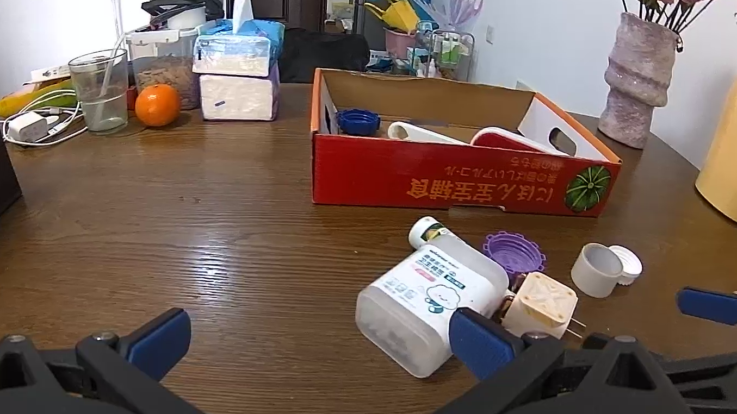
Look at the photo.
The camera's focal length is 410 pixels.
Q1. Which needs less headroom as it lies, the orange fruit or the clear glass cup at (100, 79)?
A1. The orange fruit

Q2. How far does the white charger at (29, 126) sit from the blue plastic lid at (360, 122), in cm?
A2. 46.6 cm

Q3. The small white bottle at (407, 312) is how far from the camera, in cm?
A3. 21.9 cm

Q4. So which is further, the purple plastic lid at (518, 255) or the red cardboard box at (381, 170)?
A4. The red cardboard box

